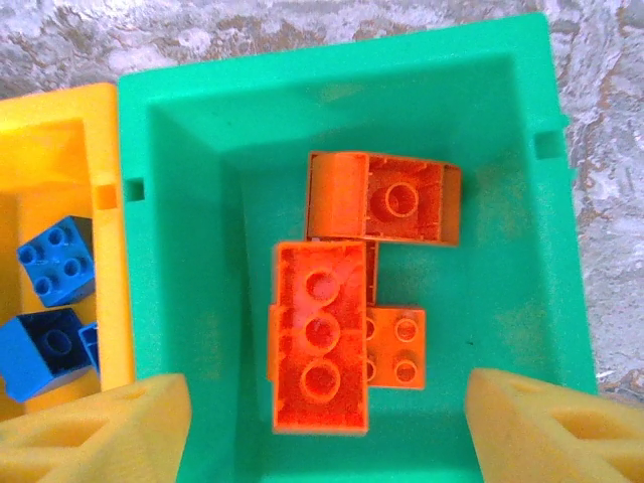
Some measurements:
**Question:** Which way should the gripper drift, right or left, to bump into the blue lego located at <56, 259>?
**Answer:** Left.

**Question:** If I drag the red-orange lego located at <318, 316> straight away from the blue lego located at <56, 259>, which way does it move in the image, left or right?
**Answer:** Right.

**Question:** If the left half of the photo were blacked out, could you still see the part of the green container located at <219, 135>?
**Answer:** No.

